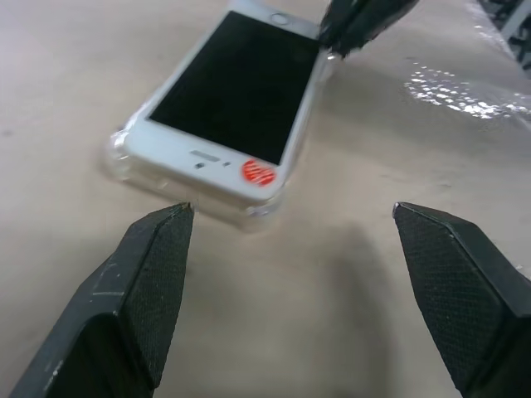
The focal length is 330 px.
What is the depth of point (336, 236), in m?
0.11
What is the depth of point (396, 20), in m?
0.14
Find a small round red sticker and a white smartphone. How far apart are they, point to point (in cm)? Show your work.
Small round red sticker: pixel (260, 174), depth ≈ 10.8 cm
White smartphone: pixel (221, 126), depth ≈ 11.9 cm
Offset in the image plane ≈ 2.3 cm
Depth offset = 11.9 - 10.8 = 1.1 cm
Total distance = sqrt(offset in the image plane^2 + depth offset^2) = sqrt(2.3^2 + 1.1^2) = 2.5 cm
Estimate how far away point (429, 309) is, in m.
0.08
